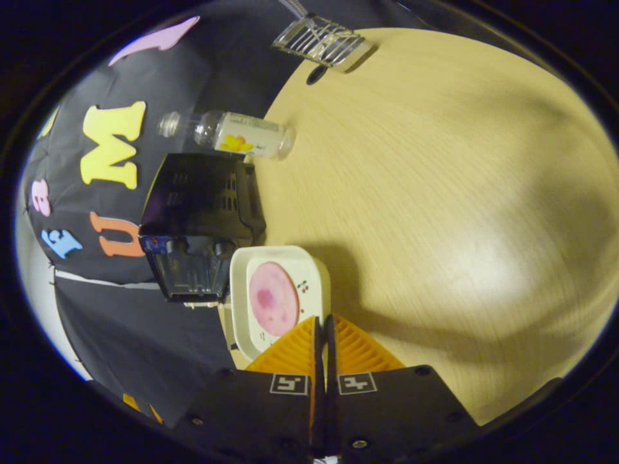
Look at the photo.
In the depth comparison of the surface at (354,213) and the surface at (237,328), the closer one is the surface at (354,213).
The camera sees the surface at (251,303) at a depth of 23.2 centimetres.
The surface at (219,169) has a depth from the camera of 34.7 centimetres.
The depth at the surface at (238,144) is 23.1 centimetres.
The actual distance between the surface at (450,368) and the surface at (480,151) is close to 15.6 centimetres.
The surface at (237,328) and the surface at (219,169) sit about 31.0 centimetres from each other.
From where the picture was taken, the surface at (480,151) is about 8.0 centimetres away.
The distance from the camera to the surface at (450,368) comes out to 7.9 centimetres.
